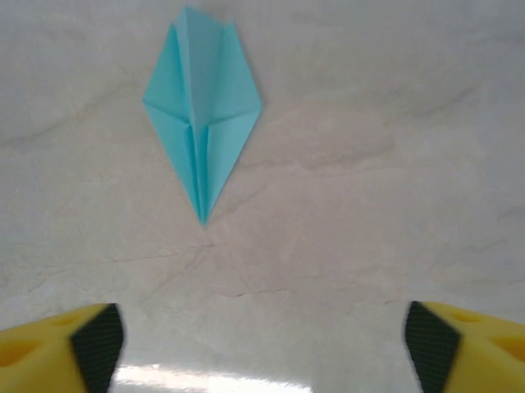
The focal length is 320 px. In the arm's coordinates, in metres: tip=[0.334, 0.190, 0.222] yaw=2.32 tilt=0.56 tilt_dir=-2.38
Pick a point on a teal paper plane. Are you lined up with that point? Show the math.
Teal paper plane: pixel (201, 100)
Where the gripper would land: (264, 257)
Error right in the picture ~ -0.057 m
Error up in the picture ~ 0.146 m
Picture right, in the arm's axes = (cos(yaw), sin(yaw)) = (cos(2.32), sin(2.32)) = (-0.681, 0.732)
Picture up, in the arm's axes = (-sin(yaw), cos(yaw)) = (-0.732, -0.681)
Move = error right * picture right + error up * picture up = -0.057 * (-0.681, 0.732) + 0.146 * (-0.732, -0.681) = (-0.068, -0.141) m
Goal = tip + move = (0.334, 0.190) + (-0.068, -0.141) = (0.266, 0.049) m
Length of the move = sqrt((-0.068)**2 + (-0.141)**2) = 0.157 m
Lined up (within 0.02 m)? 0.157 >= 0.02, so no
